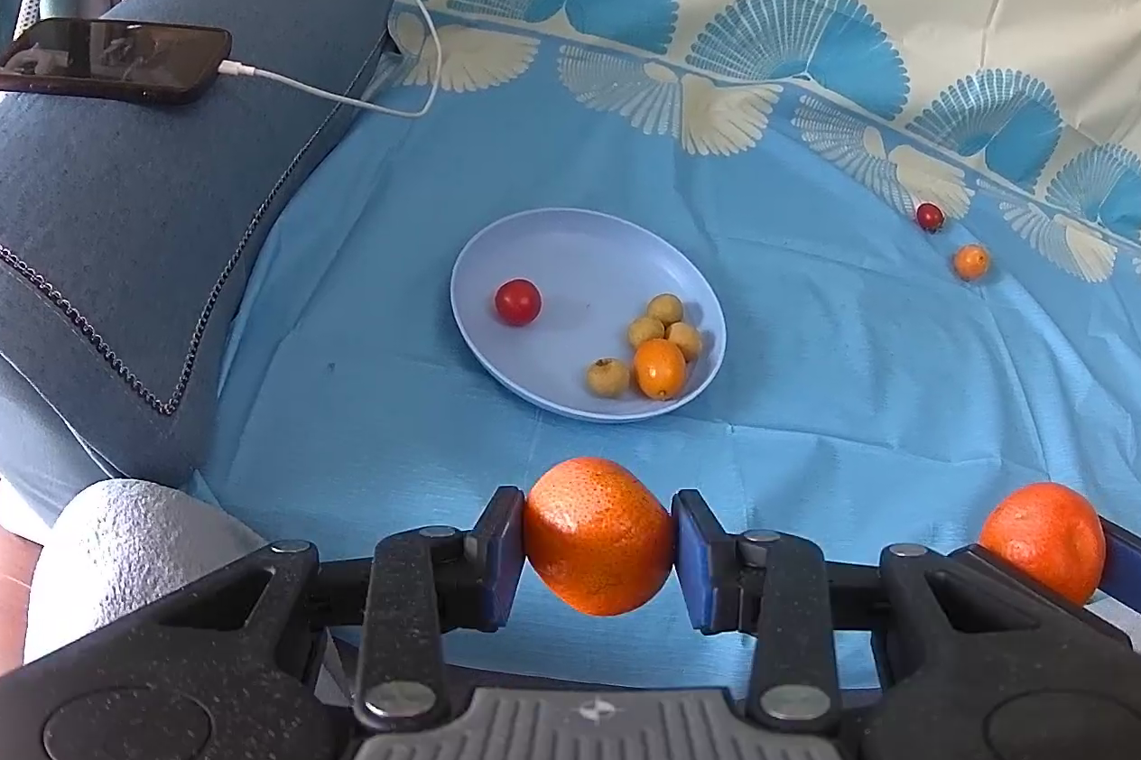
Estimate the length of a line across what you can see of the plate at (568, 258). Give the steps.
True size ≈ 19.2 cm
Edges: (451, 280), (725, 351)
Size in pixels = √((725 − 451)² + (351 − 280)²) = 283 px
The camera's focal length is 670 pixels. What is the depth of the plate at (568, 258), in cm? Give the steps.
Depth = focal length × true size ÷ size in pixels = 670 × 19.2 ÷ 283 = 45.5 cm
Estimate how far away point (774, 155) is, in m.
0.67
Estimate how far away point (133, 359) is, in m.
0.27
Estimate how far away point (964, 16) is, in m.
0.67
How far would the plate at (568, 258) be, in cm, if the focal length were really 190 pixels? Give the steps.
Depth = focal length × true size ÷ size in pixels = 190 × 19.2 ÷ 283 = 12.9 cm
